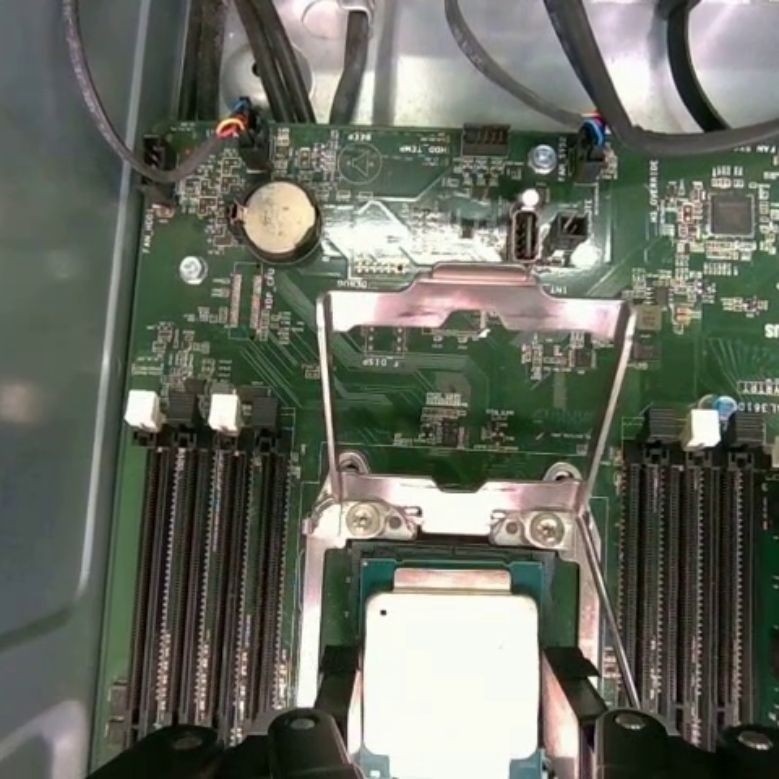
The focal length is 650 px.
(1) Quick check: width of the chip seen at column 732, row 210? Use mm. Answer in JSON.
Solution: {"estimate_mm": 12}
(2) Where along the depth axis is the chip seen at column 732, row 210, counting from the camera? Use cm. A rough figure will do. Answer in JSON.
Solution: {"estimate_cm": 17}
